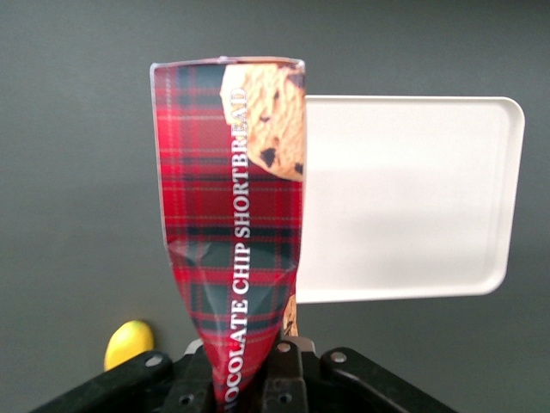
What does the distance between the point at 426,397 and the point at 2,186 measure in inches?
19.49

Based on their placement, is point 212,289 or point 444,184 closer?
point 212,289

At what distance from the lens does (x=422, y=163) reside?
439mm

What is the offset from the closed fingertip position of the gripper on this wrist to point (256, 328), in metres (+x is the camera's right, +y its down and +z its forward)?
(0.007, -0.023, -0.080)

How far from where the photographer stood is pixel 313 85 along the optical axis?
0.412 metres

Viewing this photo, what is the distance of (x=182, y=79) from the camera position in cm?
8.0

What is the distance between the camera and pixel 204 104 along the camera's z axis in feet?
0.262

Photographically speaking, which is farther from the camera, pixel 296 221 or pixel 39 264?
pixel 39 264

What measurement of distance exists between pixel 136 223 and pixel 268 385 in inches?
14.99

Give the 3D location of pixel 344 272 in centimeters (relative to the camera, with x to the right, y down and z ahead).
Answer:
(9.2, 8.4, 46.0)

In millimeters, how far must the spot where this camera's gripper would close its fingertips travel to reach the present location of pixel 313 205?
288

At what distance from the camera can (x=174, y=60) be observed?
394 millimetres

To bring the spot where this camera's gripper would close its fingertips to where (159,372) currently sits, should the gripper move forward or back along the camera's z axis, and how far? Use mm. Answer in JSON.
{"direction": "back", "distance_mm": 59}

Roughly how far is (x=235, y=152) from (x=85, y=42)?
41.1 centimetres

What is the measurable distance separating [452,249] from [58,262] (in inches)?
20.73

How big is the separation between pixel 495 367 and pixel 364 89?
1.490 ft

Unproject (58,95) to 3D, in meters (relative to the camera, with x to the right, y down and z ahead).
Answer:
(-0.259, -0.136, 0.390)

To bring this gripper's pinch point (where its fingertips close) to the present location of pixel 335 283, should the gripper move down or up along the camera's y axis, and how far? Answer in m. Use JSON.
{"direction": "down", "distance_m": 0.048}

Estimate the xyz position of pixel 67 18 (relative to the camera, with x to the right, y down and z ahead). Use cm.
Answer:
(-23.9, -21.9, 37.7)

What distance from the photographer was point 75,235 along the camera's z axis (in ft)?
1.380

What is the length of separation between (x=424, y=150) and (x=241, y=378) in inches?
16.67

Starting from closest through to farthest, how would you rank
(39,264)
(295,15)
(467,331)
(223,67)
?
(223,67)
(295,15)
(39,264)
(467,331)

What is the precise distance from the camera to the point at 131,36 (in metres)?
0.385

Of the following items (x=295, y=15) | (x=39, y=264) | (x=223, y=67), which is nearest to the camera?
(x=223, y=67)

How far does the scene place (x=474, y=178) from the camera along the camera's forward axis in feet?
1.465

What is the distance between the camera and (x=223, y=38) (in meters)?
0.394
